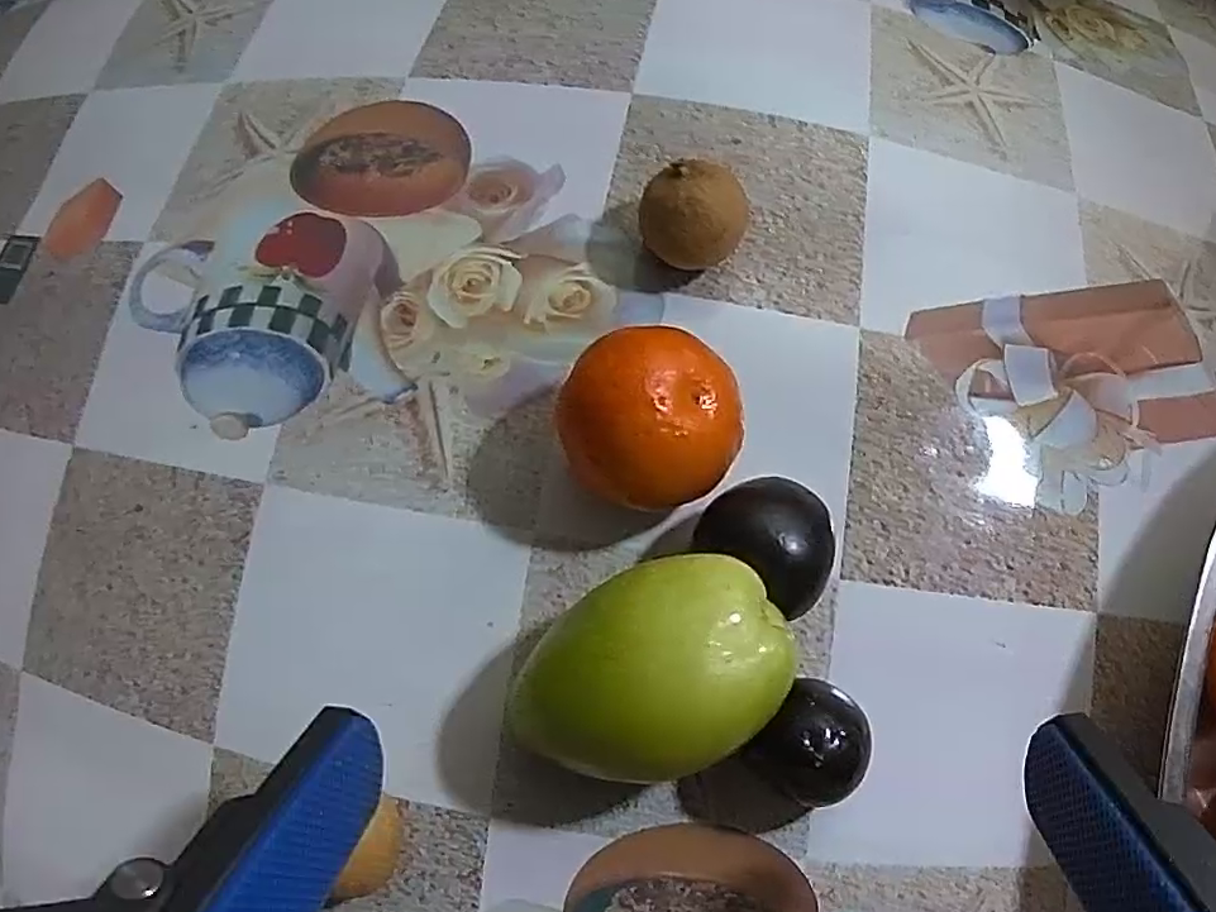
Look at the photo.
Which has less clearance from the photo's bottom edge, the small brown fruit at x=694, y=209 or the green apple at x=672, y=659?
the green apple
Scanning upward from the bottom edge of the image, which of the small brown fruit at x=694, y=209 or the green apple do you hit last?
the small brown fruit
